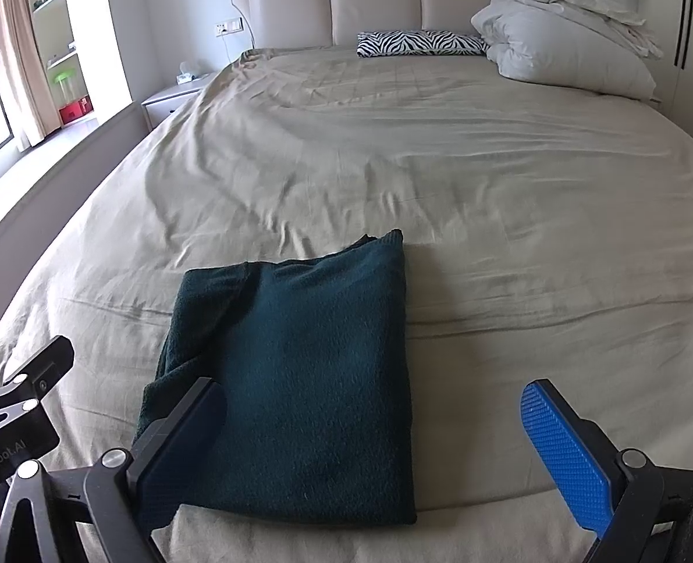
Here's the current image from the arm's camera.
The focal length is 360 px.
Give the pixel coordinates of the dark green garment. [296, 387]
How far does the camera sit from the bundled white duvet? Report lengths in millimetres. 847 millimetres
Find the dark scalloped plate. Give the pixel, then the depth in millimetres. Can't see any dark scalloped plate
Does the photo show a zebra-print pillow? Yep
